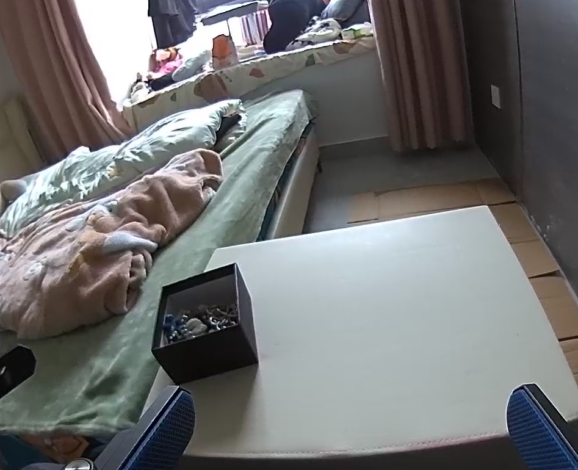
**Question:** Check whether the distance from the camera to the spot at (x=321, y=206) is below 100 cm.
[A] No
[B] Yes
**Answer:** [A] No

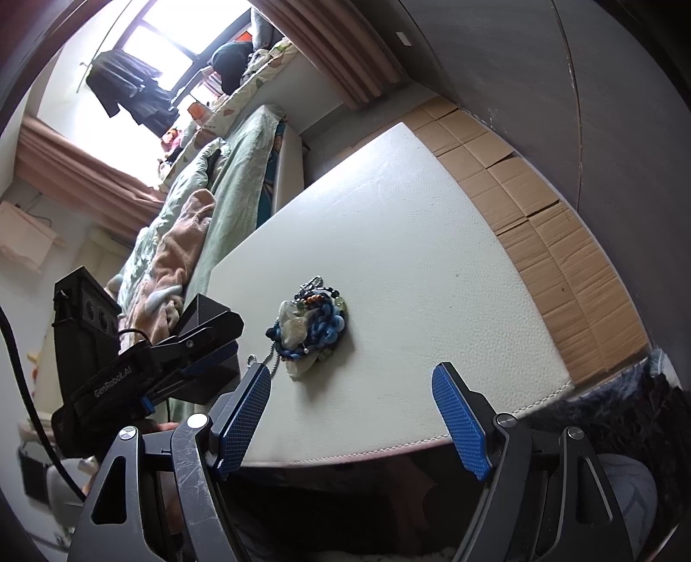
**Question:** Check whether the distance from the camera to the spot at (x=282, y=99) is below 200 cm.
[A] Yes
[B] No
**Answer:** [A] Yes

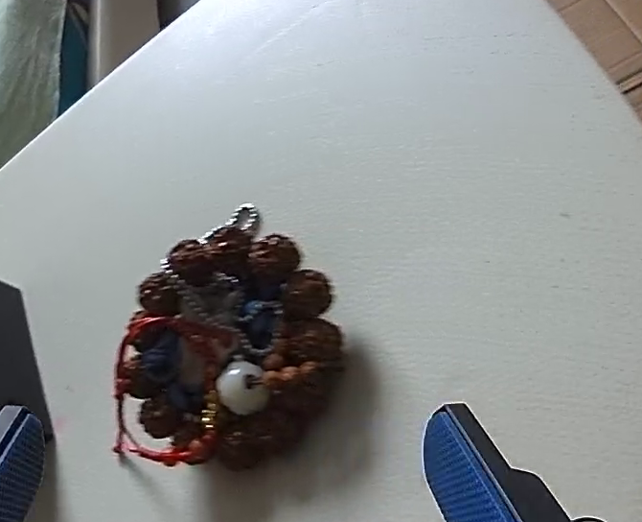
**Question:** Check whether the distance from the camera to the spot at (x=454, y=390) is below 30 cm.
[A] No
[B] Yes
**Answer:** [B] Yes

